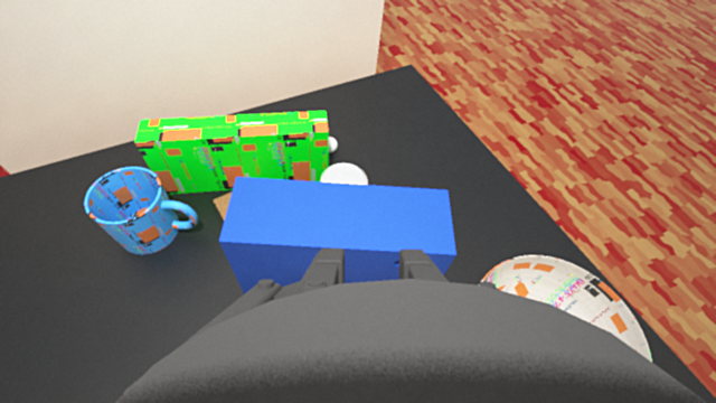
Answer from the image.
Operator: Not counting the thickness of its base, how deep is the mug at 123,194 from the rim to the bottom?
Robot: Approx. 0.079 m.
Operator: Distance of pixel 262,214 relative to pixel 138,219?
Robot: Approx. 0.191 m.
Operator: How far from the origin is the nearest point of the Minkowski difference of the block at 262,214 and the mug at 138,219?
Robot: Approx. 0.084 m.
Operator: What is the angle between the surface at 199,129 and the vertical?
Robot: Approx. 90 degrees.
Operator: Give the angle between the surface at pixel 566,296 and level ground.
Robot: Approx. 52 degrees.
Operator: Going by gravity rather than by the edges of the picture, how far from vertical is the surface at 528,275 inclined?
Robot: Approx. 30 degrees.
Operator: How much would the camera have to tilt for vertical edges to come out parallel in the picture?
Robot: Approx. 55 degrees.
